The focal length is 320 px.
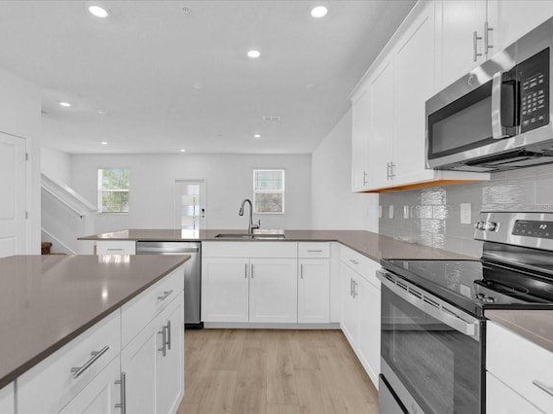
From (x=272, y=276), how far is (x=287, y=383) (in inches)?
41.6

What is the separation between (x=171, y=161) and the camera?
828 centimetres

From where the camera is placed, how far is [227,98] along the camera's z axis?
398cm

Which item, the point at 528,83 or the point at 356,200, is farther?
the point at 356,200

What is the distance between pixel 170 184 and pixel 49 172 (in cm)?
284

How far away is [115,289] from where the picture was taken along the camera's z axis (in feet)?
3.69

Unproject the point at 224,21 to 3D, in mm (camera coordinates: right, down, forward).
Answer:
(-388, -1374, 2344)

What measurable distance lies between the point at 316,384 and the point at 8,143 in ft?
12.9

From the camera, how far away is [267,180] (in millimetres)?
8387

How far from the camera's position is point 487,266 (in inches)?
58.5

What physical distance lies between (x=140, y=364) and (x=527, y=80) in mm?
1662

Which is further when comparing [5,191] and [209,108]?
[209,108]

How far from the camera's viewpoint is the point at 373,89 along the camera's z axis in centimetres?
250

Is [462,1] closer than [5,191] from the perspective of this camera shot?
Yes

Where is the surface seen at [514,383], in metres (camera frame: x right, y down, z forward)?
(0.60, 0.45, 0.82)

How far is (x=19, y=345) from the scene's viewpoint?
66 centimetres

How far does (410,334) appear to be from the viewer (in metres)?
1.41

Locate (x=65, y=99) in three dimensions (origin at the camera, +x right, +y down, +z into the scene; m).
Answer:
(-2.75, -1.40, 4.07)

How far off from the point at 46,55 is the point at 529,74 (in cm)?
363

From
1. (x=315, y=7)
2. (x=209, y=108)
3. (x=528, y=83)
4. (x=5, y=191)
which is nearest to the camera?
(x=528, y=83)

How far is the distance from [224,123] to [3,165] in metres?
2.95

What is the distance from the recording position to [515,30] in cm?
115

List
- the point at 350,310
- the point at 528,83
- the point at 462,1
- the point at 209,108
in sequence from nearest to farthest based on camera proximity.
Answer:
the point at 528,83 < the point at 462,1 < the point at 350,310 < the point at 209,108
